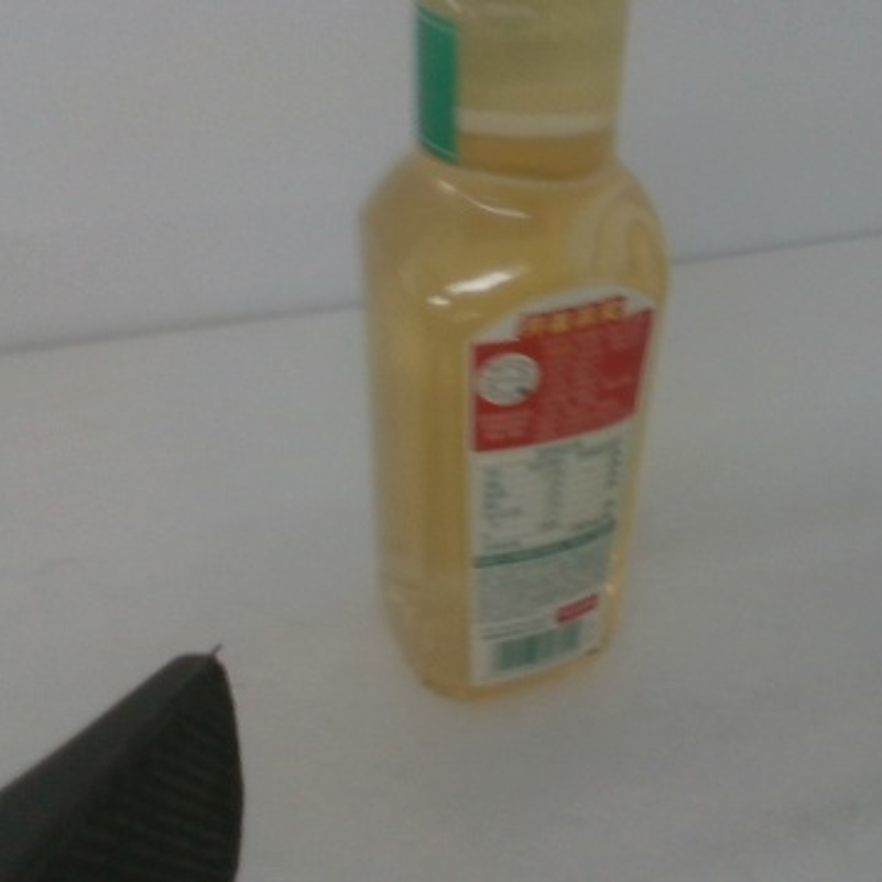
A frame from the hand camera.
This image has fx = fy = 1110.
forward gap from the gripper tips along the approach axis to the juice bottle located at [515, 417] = 4.6in
